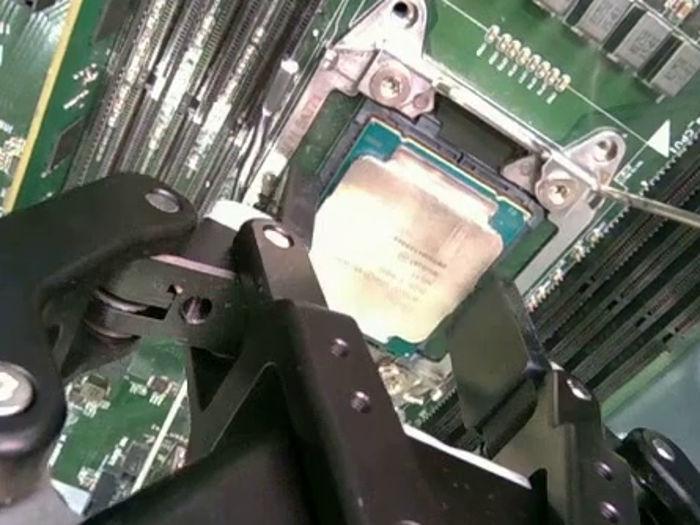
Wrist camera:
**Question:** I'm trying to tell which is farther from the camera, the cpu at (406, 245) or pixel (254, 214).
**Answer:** I think the cpu at (406, 245).

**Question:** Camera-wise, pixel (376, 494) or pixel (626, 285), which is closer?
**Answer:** The closer one is pixel (376, 494).

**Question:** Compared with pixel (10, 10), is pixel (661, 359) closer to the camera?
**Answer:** no

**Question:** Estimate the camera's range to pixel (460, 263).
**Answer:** Estimated at 0.153 metres.

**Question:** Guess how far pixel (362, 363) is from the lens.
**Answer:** Pixel (362, 363) sits about 0.085 metres away.

